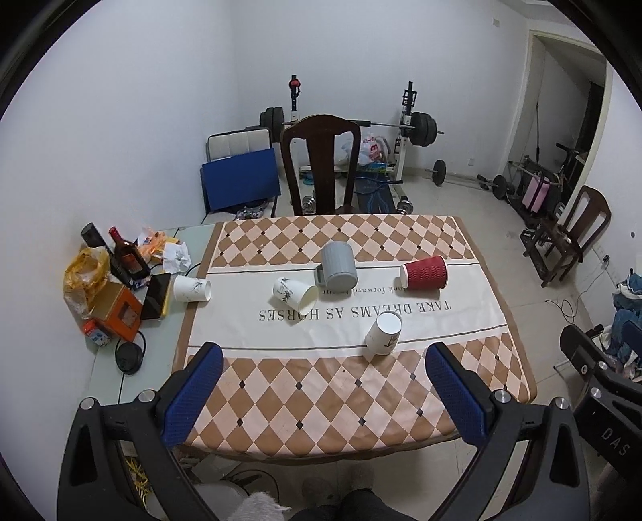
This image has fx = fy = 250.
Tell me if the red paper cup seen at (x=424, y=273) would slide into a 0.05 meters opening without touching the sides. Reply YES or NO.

NO

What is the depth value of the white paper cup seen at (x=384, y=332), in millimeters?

426 millimeters

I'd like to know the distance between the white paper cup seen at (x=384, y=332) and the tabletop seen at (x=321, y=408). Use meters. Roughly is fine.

0.19 meters

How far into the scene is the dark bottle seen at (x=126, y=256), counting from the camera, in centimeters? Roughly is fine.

54 centimeters

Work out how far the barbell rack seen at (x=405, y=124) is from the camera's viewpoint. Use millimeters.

1739 millimeters

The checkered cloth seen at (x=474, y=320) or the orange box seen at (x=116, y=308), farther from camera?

The checkered cloth

